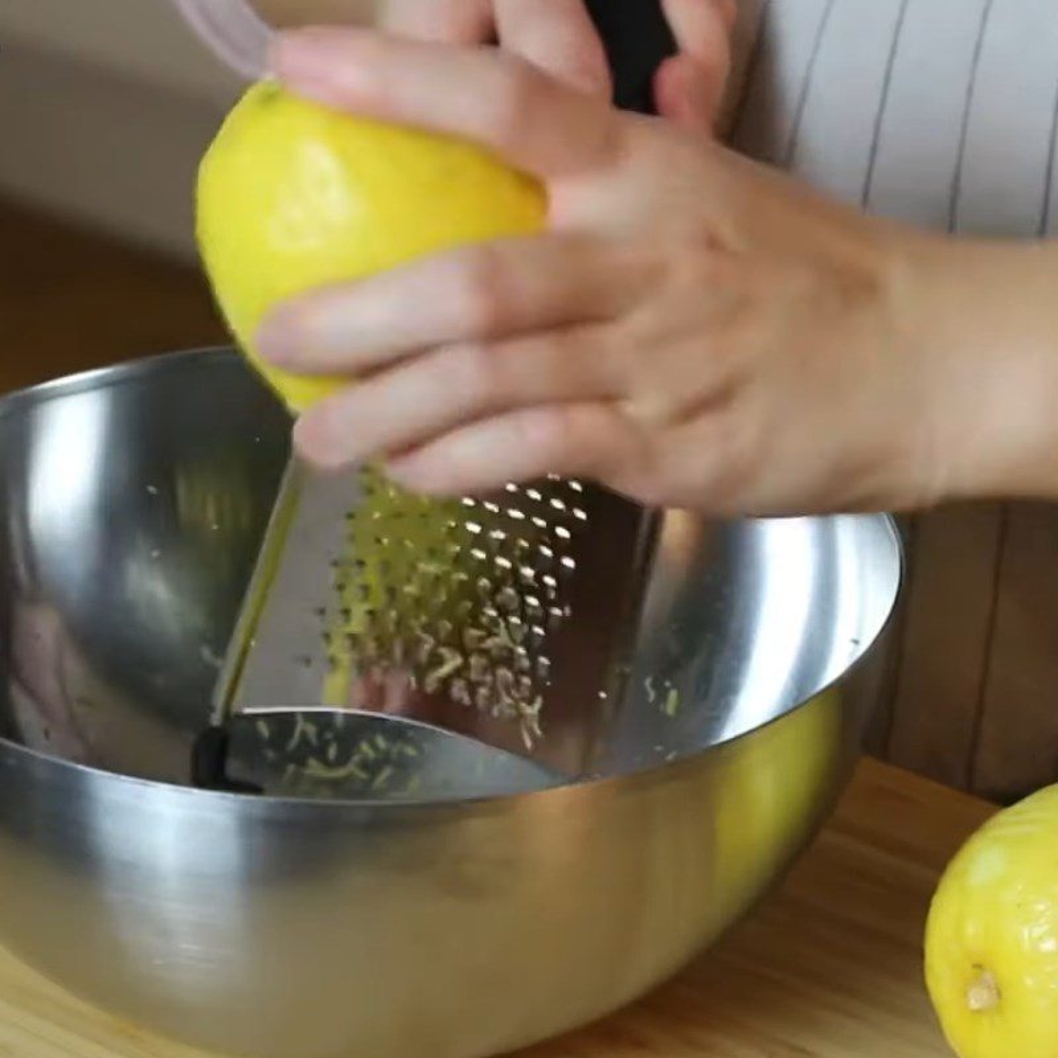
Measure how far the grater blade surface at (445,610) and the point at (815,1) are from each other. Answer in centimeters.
Roughly 16.0 cm
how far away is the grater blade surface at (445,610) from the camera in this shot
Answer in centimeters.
Roughly 56.4 cm
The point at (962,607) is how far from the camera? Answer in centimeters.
Roughly 62.3 cm
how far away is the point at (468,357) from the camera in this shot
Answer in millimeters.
Roughly 409 mm
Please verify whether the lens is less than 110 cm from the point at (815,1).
Yes
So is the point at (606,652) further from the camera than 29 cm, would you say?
Yes
